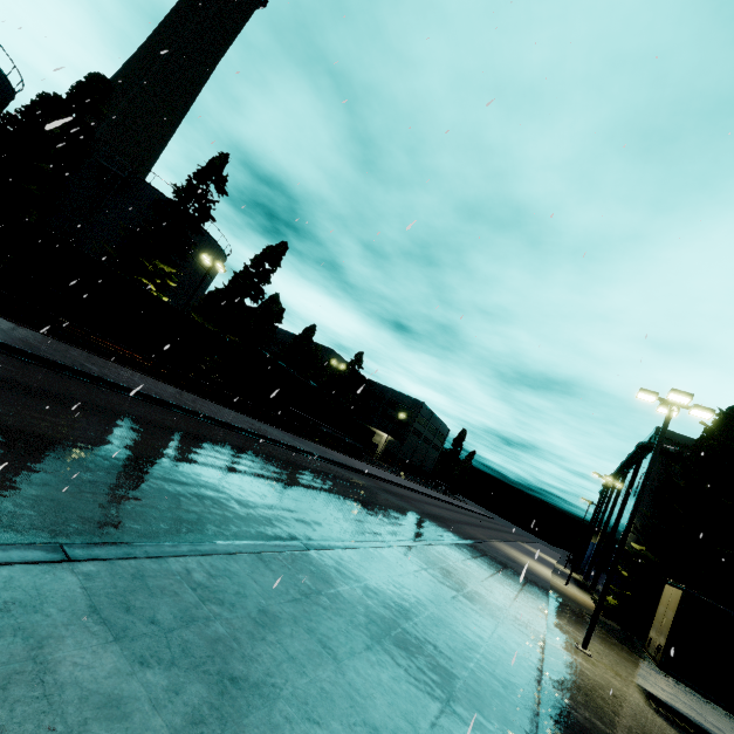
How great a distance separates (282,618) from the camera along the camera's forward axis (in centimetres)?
538

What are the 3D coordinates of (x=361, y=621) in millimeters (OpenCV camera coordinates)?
(-102, 4424, 6535)

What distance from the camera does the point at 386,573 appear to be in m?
9.79

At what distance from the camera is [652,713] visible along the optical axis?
416 inches

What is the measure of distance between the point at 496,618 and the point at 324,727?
29.6 feet

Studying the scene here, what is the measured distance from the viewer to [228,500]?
9.76m

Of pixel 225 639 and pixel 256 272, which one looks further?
pixel 256 272

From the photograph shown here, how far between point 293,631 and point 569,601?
84.3ft

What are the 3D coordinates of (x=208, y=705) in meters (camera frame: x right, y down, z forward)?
(-1.45, 3.11, 3.46)

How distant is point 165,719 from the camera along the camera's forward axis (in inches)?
123

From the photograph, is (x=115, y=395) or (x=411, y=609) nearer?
(x=411, y=609)

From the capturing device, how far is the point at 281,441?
2446 centimetres

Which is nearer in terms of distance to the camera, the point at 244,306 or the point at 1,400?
the point at 1,400

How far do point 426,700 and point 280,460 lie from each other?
15023 mm

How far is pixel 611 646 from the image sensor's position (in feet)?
54.7

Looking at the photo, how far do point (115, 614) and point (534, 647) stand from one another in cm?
1073

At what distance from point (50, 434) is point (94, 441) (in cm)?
97

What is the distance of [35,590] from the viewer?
145 inches

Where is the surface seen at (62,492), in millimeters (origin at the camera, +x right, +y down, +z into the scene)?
(-4945, 2046, 6121)

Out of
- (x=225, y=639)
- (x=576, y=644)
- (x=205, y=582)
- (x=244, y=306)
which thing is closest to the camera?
(x=225, y=639)

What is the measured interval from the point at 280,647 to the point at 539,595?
18928 millimetres

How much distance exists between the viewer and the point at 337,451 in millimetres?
43232

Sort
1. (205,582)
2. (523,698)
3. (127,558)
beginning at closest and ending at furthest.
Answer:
(127,558) < (205,582) < (523,698)
